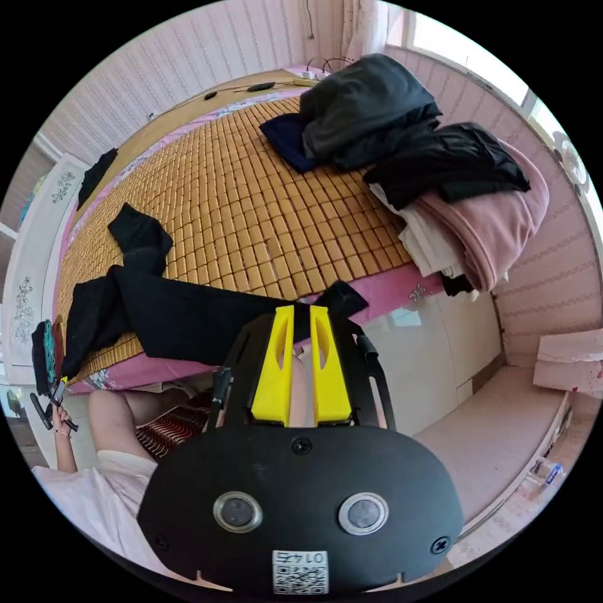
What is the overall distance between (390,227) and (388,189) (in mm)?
81

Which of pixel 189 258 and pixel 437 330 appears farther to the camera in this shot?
pixel 437 330

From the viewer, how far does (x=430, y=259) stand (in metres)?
0.236

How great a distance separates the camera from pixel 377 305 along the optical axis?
29.8 cm

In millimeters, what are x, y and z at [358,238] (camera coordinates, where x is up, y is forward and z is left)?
(124, 295, -104)

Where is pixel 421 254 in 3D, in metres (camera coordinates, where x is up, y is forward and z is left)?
(0.088, 0.248, -0.202)

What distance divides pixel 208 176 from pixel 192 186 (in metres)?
0.050

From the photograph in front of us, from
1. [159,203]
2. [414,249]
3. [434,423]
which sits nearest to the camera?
[414,249]

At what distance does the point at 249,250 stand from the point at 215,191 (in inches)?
8.17

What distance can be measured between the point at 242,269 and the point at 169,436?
50.3 cm

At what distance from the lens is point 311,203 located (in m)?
0.314

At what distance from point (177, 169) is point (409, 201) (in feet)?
2.170

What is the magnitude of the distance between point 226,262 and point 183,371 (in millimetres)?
246

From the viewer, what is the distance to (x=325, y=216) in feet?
1.012

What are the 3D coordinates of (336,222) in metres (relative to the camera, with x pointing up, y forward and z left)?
(0.157, 0.303, -0.066)

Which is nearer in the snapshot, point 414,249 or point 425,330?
point 414,249

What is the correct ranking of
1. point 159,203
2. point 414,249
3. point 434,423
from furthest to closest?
point 434,423 → point 159,203 → point 414,249

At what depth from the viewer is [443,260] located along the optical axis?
226mm

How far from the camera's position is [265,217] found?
1.036ft

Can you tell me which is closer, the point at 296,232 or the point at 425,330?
the point at 296,232

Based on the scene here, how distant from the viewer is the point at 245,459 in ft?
0.129

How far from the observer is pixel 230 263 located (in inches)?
12.14

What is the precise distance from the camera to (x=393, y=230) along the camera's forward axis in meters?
0.291
